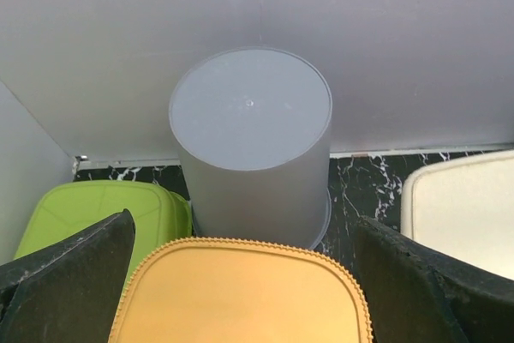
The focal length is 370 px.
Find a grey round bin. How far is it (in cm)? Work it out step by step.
Position in the image: (249, 113)
Endpoints: (177, 147), (329, 148)
Size in pixels = √((329 − 177)² + (148 − 147)²) = 152 px
True size ≈ 17.5 cm
Distance = focal length × true size / size in pixels = 370 × 17.5 / 152 = 42.6 cm
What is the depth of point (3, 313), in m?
0.070
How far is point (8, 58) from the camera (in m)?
0.547
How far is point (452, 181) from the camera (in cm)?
44.7
